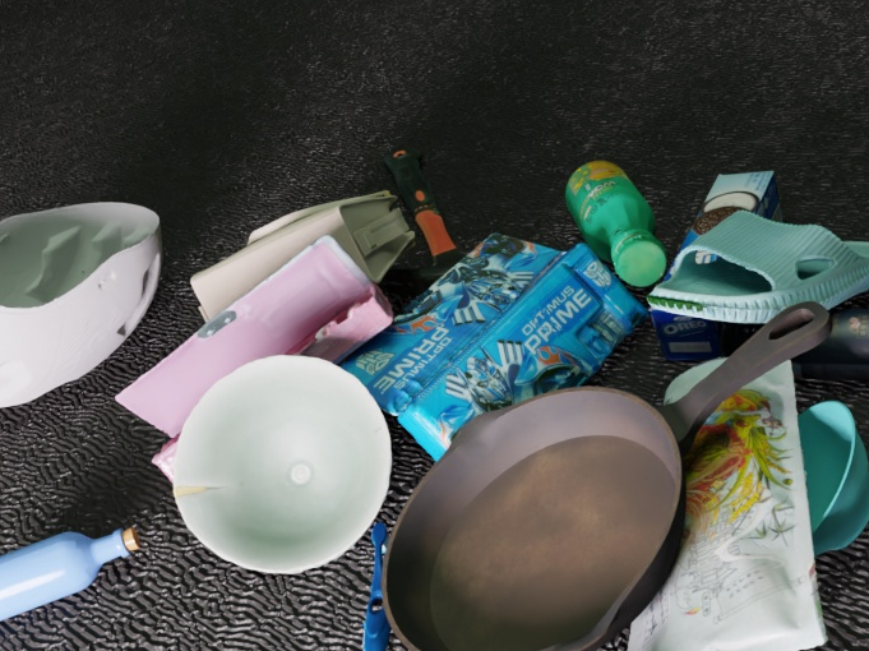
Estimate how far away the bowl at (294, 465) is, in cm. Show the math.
Opposite edges: (172, 465), (392, 465)
Physical size ≈ 17.6 cm
Size in the image = 392 - 172 = 220 px
Focal length ≈ 1170 px
Depth = focal length * physical size / size in the image = 1170 * 17.6 / 220 = 93.6 cm
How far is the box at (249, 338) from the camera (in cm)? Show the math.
Opposite edges: (147, 424), (364, 271)
Physical size ≈ 22.5 cm
Size in the image = sqrt((364 - 147)^2 + (424 - 271)^2) = 266 px
Depth = focal length * physical size / size in the image = 1170 * 22.5 / 266 = 99.0 cm
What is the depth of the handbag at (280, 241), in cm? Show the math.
Opposite edges: (191, 283), (414, 232)
Physical size ≈ 22.5 cm
Size in the image = sqrt((414 - 191)^2 + (283 - 232)^2) = 229 px
Depth = focal length * physical size / size in the image = 1170 * 22.5 / 229 = 115.0 cm
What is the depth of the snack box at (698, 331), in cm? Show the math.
Opposite edges: (755, 171), (678, 362)
Physical size ≈ 18.2 cm
Size in the image = sqrt((755 - 678)^2 + (362 - 171)^2) = 206 px
Depth = focal length * physical size / size in the image = 1170 * 18.2 / 206 = 103.4 cm
